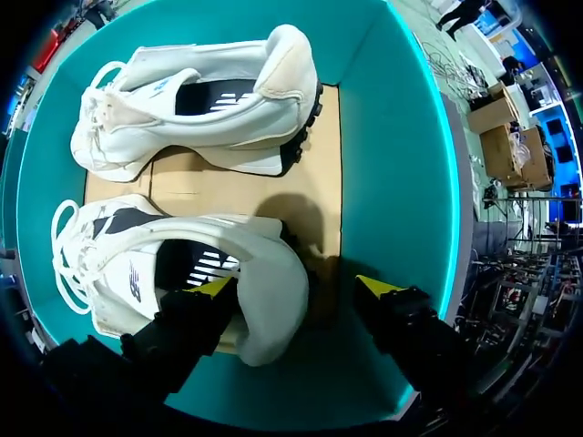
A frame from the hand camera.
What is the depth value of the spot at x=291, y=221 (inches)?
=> 7.3
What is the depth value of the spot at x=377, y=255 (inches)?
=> 4.8
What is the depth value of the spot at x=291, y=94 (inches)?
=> 3.6
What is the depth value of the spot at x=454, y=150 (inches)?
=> 2.5
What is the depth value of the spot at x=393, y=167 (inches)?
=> 4.2
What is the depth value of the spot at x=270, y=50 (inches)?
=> 3.6
